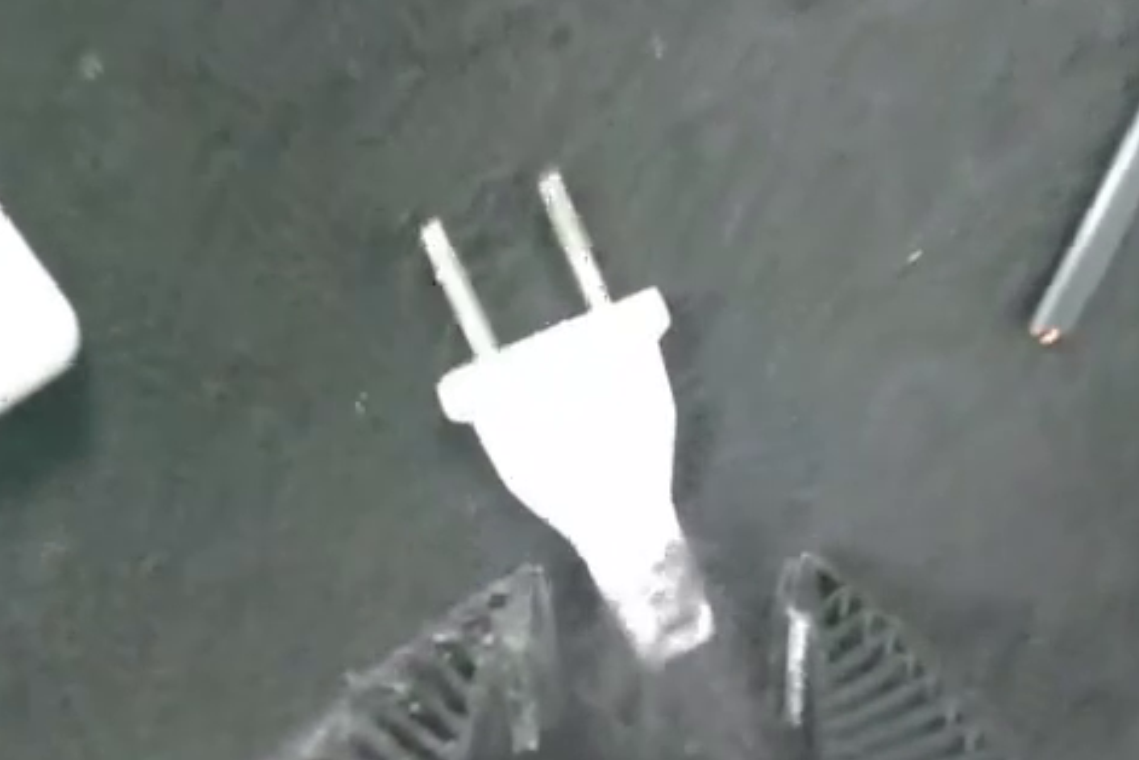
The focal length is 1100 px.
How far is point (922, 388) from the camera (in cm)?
12.7
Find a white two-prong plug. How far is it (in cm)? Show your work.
Pixel: (571, 407)
Opposite edges: (504, 482), (661, 356)
Span in the image = √((661 - 504)² + (482 - 356)²) = 201 px
Physical span ≈ 2.2 cm
Depth = focal length · physical span / span in the image = 1100 · 2.2 / 201 = 12.0 cm
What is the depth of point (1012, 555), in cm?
13.3
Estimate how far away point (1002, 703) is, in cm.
13.6
